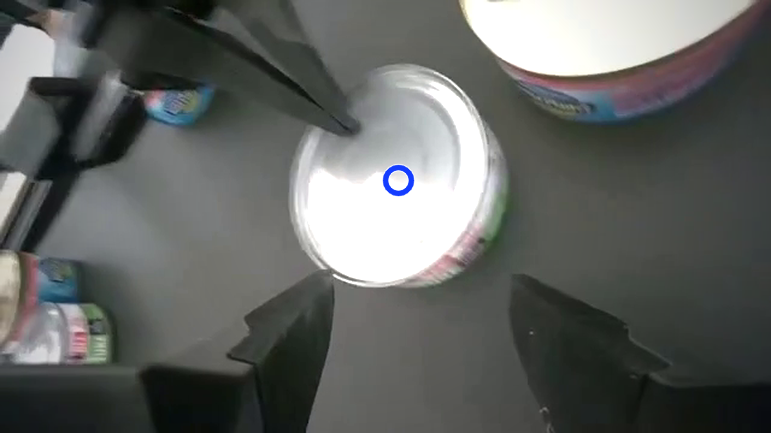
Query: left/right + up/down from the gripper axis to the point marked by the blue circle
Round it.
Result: 1 centimetre left / 2 centimetres up.
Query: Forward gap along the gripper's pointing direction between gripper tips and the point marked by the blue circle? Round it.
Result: 4 centimetres.
